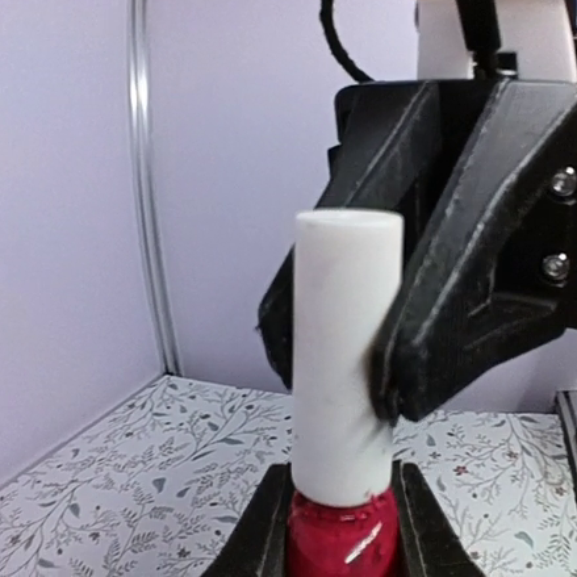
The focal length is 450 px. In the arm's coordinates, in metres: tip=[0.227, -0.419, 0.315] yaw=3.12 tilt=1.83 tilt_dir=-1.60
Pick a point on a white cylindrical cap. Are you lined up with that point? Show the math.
White cylindrical cap: pixel (348, 249)
Where the gripper would land if it went straight down: (341, 482)
Error right in the image ≈ 0.004 m
Error up in the image ≈ -0.027 m, ignoring height (the point only appears above the landing spot because of the viewpoint)
Image right, in the arm's axes = (cos(yaw), sin(yaw)) = (cos(3.12), sin(3.12)) = (-1.000, 0.022)
Image up, in the arm's axes = (-sin(yaw), cos(yaw)) = (-0.022, -1.000)
Move = error right × image right + error up × image up = 0.004 × (-1.000, 0.022) + (-0.027) × (-0.022, -1.000) = (-0.003, 0.027) m
New position = tip + move = (0.227, -0.419) + (-0.003, 0.027) = (0.224, -0.392) m
Length of the move = √((-0.003)² + 0.027²) = 0.027 m
Lined up (within 0.02 m)? 0.027 ≥ 0.02, so no
